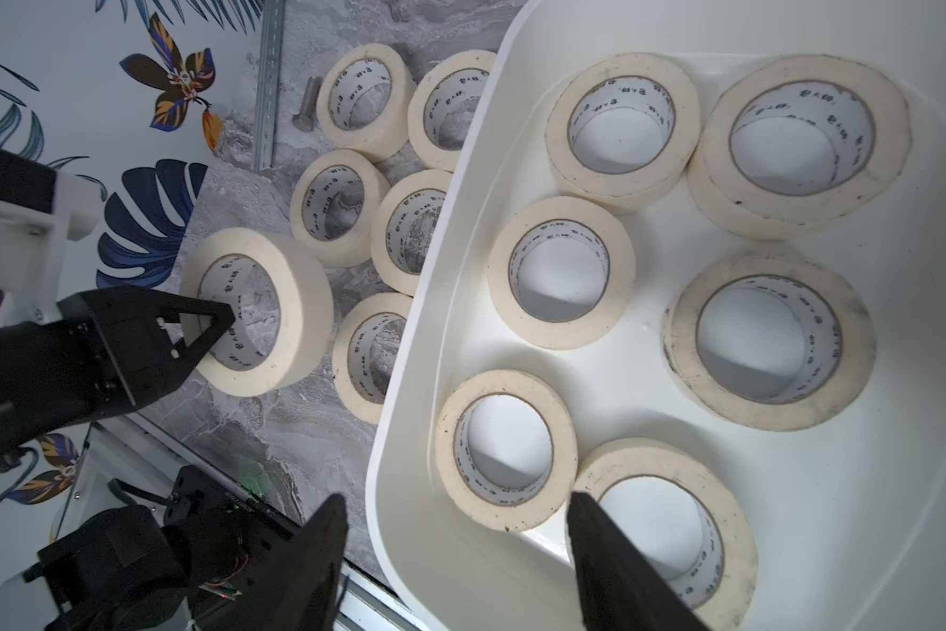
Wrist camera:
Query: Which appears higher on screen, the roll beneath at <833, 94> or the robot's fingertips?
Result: In the frame, the roll beneath at <833, 94> appears higher than the robot's fingertips.
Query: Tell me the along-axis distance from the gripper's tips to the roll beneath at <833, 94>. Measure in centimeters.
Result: That'd be 23.3 cm.
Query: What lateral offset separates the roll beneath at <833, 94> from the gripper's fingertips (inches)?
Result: 10.4 in right or so.
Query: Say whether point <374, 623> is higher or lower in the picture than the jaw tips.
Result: In the picture, point <374, 623> appears lower than the jaw tips.
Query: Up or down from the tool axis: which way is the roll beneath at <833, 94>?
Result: It's up in the gripper's frame.
